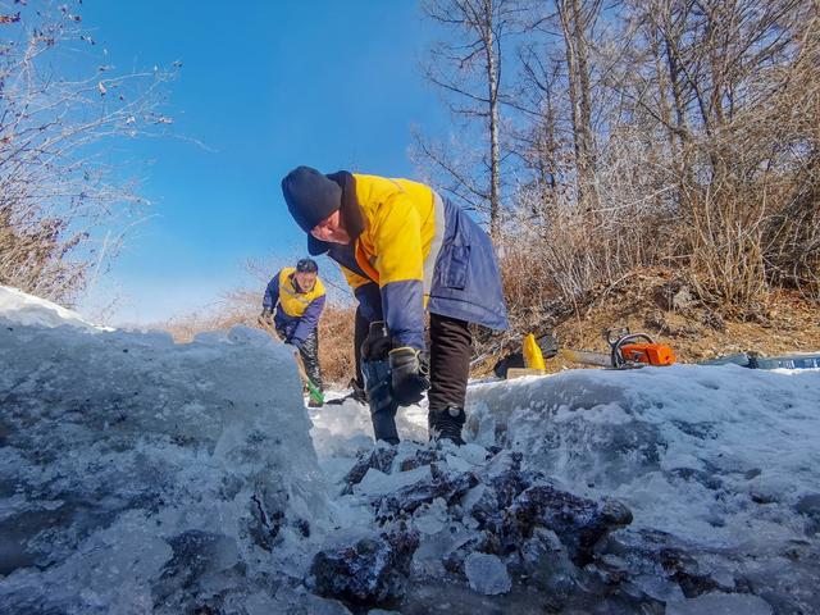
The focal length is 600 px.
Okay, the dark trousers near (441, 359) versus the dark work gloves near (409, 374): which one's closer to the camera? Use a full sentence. The dark trousers near (441, 359) and the dark work gloves near (409, 374) differ in depth, and the closer of them is the dark work gloves.
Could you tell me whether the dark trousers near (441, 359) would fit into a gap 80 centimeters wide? Yep
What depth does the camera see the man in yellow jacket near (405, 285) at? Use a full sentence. The man in yellow jacket near (405, 285) appears at a camera distance of 219.5 centimeters.
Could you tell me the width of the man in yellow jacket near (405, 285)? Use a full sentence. The breadth of the man in yellow jacket near (405, 285) is about 57.4 centimeters.
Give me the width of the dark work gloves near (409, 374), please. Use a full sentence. The span of the dark work gloves near (409, 374) from edge to edge is 13.7 centimeters.
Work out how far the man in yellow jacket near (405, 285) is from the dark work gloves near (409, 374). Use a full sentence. The man in yellow jacket near (405, 285) and the dark work gloves near (409, 374) sit about 32.8 centimeters from each other.
